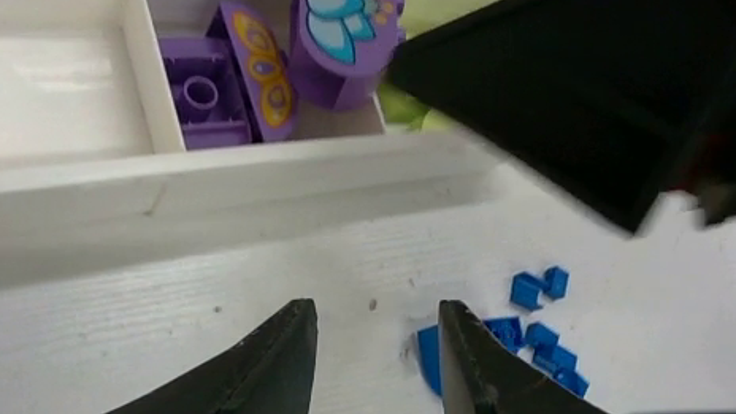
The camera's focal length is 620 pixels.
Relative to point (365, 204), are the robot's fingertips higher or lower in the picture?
In the picture, the robot's fingertips appear lower than point (365, 204).
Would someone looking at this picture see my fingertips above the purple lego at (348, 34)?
No.
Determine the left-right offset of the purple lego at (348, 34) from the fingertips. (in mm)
Best guess: 17 millimeters left.
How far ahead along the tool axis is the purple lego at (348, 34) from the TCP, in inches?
I'd say 4.9 inches.
